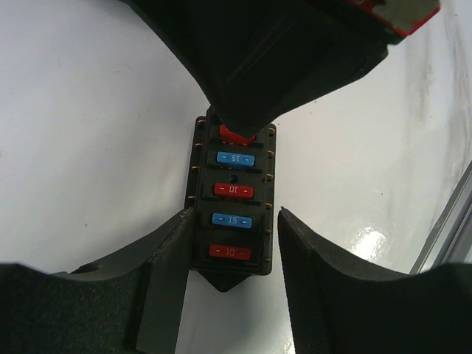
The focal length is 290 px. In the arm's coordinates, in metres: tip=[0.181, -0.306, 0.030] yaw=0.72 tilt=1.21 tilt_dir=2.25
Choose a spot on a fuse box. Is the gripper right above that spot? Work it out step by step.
Fuse box: at (233, 199)
Where the gripper would land: (223, 212)
Offset right in the image ≈ 0.004 m
Offset up in the image ≈ 0.006 m
Image right, in the arm's axes = (cos(yaw), sin(yaw)) = (cos(0.72), sin(0.72)) = (0.752, 0.659)
Image up, in the arm's axes = (-sin(yaw), cos(yaw)) = (-0.659, 0.752)
Move = offset right * image right + offset up * image up = 0.004 * (0.752, 0.659) + 0.006 * (-0.659, 0.752) = (-0.001, 0.007) m
Goal = tip + move = (0.181, -0.306) + (-0.001, 0.007) = (0.180, -0.299) m
Distance to move = sqrt((-0.001)^2 + 0.007^2) = 0.007 m
Lined up (within 0.02 m)? 0.007 < 0.02, so yes
